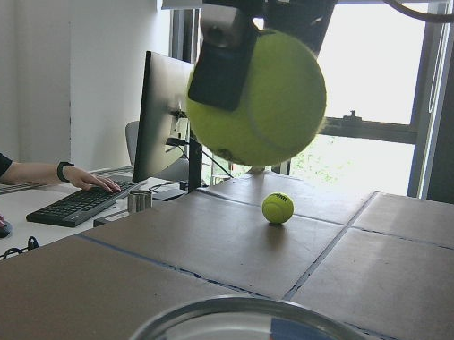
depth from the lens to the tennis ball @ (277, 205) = 86 centimeters
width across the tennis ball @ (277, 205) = 6 centimeters
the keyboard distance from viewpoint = 119 centimeters
